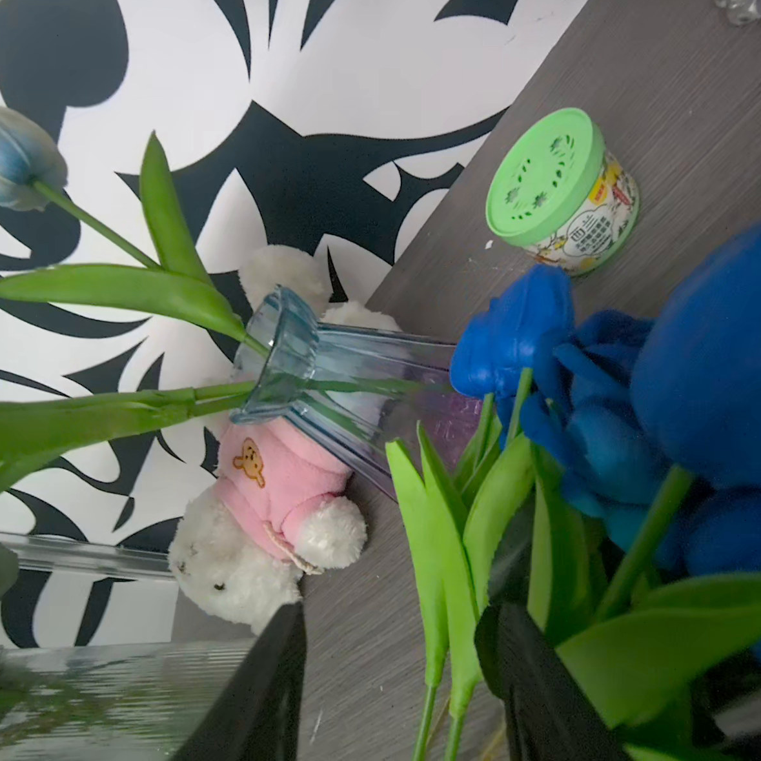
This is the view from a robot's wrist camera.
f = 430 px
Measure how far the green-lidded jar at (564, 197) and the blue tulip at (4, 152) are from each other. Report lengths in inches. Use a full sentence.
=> The straight-line distance between the green-lidded jar at (564, 197) and the blue tulip at (4, 152) is 10 inches.
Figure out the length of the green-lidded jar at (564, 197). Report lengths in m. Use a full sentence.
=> In real life, the green-lidded jar at (564, 197) is about 0.08 metres long.
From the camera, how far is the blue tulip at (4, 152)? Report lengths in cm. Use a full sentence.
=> From where the picture was taken, the blue tulip at (4, 152) is about 19 centimetres away.
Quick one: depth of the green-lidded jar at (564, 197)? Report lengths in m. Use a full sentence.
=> The green-lidded jar at (564, 197) sits 0.21 metres from the camera.
